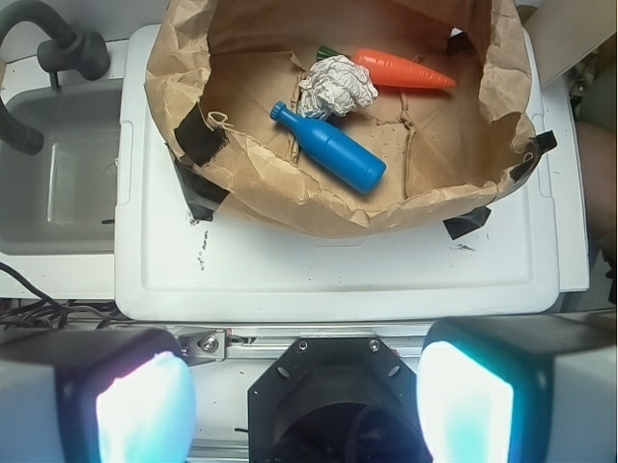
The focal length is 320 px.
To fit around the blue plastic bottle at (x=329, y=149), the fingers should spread 0.033 meters.
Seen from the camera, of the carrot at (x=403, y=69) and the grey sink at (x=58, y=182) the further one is the grey sink.
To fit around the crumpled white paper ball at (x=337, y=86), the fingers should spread 0.064 meters.
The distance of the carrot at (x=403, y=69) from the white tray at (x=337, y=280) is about 0.198 meters.
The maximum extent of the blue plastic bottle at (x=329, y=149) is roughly 0.113 meters.
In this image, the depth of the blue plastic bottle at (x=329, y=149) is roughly 0.274 meters.
